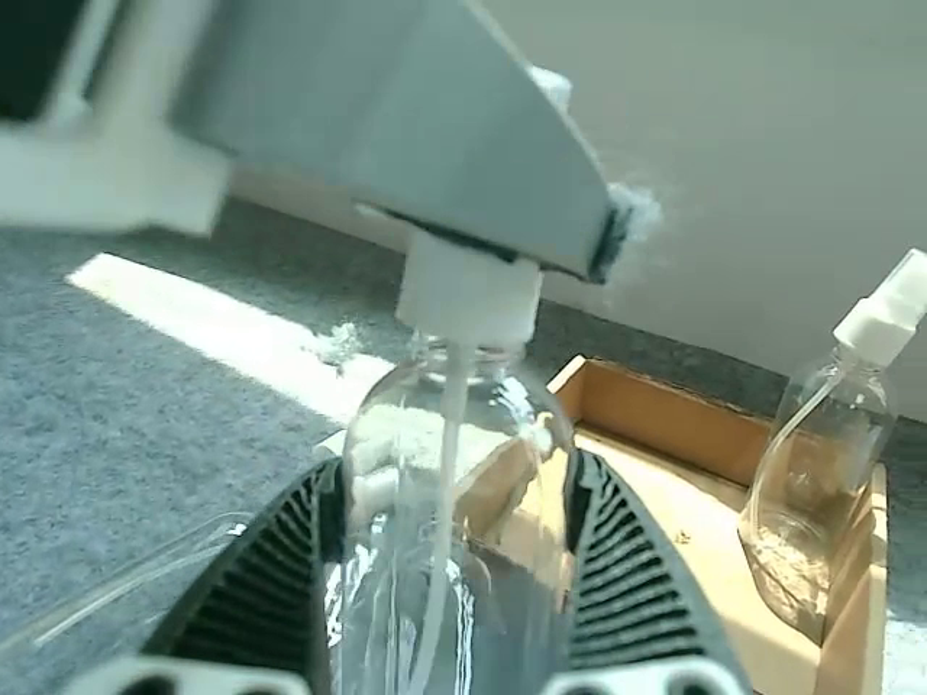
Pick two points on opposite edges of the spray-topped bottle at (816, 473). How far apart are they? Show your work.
Real span ≈ 13.7 cm
Edges: (771, 607), (879, 286)
Span in the image = √((879 - 771)² + (607 - 286)²) = 339 px
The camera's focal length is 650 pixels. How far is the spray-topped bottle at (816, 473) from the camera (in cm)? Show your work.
Depth = focal length · real span / span in the image = 650 · 13.7 / 339 = 26.3 cm
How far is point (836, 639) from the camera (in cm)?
24.4
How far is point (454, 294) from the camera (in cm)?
10.4
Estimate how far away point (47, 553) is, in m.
0.258
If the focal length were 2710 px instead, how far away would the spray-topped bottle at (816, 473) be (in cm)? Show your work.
Depth = focal length · real span / span in the image = 2710 · 13.7 / 339 = 109.5 cm
